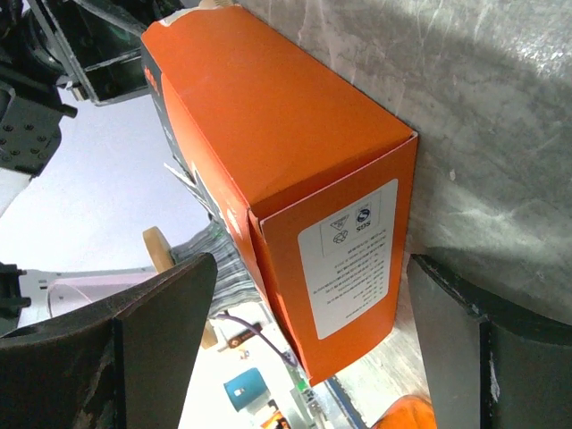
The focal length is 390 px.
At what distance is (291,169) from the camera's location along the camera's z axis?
0.348ft

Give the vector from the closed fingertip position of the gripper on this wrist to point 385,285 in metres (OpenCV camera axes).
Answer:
(0.033, 0.013, 0.015)

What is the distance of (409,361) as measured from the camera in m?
0.21

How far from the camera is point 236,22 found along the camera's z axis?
17.4 centimetres

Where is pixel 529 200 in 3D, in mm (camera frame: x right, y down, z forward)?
(57, -3, 85)

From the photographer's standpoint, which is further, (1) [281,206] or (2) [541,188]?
(1) [281,206]

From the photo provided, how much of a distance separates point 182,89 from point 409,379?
20.0 cm

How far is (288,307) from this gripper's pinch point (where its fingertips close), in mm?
24

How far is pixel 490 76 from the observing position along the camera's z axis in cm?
8.0

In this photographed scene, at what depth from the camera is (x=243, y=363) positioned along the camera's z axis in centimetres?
278.2

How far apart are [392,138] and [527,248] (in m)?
0.05

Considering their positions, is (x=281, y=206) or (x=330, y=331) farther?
(x=330, y=331)

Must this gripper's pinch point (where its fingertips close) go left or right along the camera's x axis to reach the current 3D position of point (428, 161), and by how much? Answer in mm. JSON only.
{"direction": "right", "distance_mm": 33}

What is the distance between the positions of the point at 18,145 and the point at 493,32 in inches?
14.96

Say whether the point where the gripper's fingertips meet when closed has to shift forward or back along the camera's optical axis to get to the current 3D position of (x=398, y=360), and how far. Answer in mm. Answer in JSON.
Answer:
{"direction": "forward", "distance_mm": 80}

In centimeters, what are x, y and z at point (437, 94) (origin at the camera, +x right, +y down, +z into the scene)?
(4.0, -3.1, 9.7)

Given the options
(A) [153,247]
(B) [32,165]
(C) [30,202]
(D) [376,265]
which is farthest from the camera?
(C) [30,202]

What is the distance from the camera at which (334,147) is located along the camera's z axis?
0.363ft

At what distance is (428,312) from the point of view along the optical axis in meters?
0.12

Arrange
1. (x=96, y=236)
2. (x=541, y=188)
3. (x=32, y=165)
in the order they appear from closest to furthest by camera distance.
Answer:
(x=541, y=188)
(x=32, y=165)
(x=96, y=236)

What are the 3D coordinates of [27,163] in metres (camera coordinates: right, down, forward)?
(-0.225, -0.045, 0.361)

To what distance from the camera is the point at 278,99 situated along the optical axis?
0.425 ft

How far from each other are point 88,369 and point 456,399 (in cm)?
8.2

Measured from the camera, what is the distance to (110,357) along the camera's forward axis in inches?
3.22

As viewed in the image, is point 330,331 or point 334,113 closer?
point 334,113

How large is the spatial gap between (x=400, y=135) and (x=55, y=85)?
34.0 cm

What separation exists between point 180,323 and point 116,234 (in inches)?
32.95
